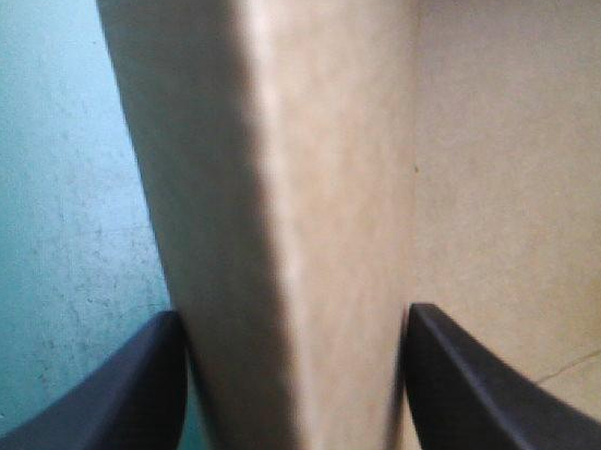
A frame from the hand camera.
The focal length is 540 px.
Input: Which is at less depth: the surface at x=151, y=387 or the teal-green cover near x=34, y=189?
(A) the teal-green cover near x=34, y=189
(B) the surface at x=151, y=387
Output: B
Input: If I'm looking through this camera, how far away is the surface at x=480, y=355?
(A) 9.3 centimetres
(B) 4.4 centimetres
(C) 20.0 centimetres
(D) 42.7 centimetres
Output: A
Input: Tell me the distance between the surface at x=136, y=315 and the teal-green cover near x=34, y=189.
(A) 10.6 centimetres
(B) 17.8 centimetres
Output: A
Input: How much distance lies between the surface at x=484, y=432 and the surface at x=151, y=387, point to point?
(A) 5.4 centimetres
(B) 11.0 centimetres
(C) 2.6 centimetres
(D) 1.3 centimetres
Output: A
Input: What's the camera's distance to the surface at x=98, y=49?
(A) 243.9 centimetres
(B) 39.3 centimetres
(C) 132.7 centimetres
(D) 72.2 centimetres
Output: B
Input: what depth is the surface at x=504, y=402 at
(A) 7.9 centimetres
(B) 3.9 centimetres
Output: A
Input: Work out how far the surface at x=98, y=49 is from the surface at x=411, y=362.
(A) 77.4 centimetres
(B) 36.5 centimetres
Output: B
